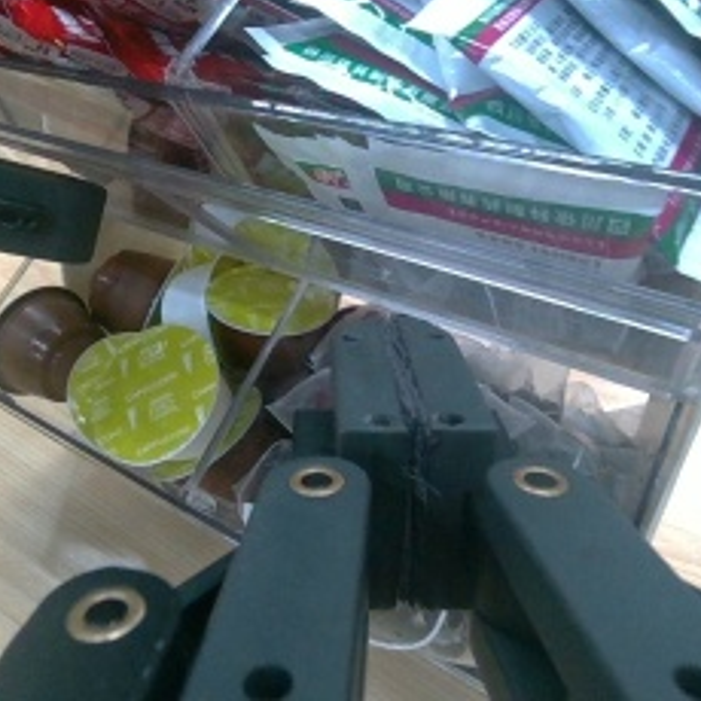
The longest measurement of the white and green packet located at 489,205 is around 0.067 metres.
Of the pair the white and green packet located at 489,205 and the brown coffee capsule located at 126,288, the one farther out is the brown coffee capsule.
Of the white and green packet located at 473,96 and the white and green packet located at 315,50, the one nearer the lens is the white and green packet located at 473,96.
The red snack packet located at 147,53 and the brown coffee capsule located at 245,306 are 0.117 metres apart.
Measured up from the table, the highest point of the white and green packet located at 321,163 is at 0.191 metres.
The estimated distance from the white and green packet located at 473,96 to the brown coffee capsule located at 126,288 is 0.199 metres.
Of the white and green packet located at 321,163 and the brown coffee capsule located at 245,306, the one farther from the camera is the brown coffee capsule.
